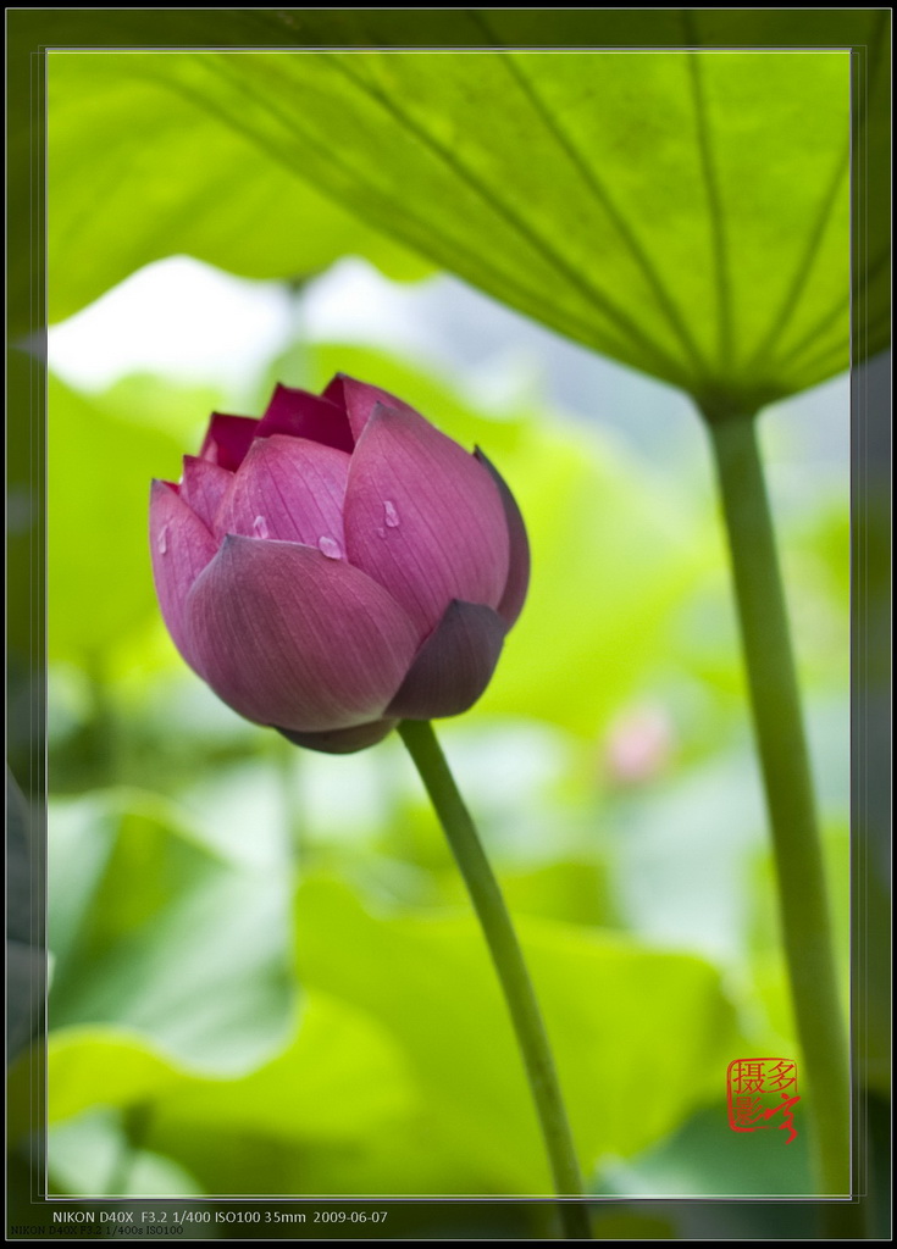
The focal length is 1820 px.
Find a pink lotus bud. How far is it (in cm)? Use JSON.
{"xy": [337, 566], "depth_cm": 43.0}
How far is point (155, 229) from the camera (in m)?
0.567
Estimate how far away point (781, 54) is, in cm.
49.0
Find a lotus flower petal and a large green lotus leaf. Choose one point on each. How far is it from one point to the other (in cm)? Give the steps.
Lotus flower petal: pixel (297, 637), depth: about 43.1 cm
Large green lotus leaf: pixel (582, 189), depth: about 50.1 cm
Offset in the image plane: about 14.3 cm
Depth offset = 50.1 - 43.1 = 7.0 cm
Total distance = sqrt(offset in the image plane^2 + depth offset^2) = sqrt(14.3^2 + 7.0^2) = 15.9 cm
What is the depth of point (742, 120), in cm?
49.2
